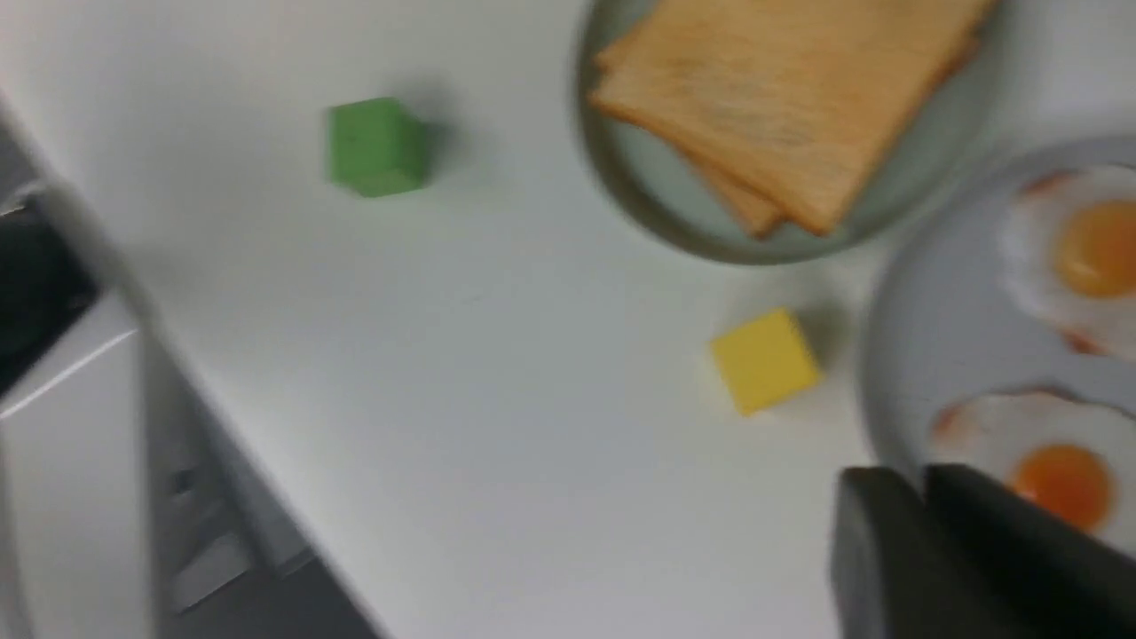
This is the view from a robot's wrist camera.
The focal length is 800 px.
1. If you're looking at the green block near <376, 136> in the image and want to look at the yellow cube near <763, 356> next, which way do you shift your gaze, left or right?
Right.
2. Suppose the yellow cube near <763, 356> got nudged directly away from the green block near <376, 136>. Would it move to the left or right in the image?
Right.
